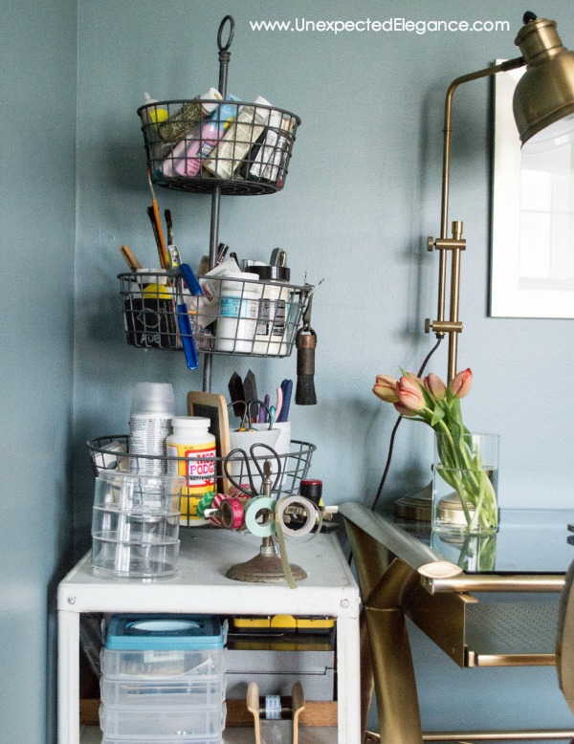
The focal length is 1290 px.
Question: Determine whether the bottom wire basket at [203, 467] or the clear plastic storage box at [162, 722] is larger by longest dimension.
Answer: The bottom wire basket

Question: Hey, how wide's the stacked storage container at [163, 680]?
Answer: 0.6 ft

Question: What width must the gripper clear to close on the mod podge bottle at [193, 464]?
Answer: 0.2 ft

